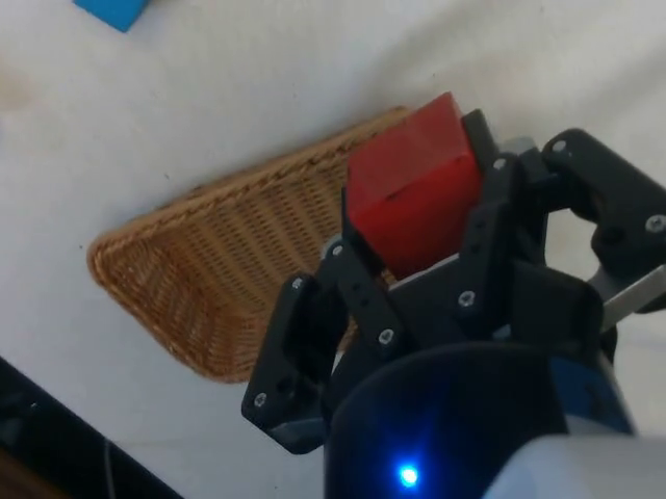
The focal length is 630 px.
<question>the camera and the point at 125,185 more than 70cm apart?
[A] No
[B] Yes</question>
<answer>A</answer>
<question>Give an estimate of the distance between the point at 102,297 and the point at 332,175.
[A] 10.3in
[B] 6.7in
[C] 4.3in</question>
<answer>A</answer>
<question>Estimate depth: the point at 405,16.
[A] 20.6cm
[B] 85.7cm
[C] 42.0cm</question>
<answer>C</answer>
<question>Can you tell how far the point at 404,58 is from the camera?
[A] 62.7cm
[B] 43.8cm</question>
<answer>B</answer>
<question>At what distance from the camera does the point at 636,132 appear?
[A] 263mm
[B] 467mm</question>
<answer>B</answer>
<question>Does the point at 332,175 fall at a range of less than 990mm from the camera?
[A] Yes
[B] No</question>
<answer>A</answer>
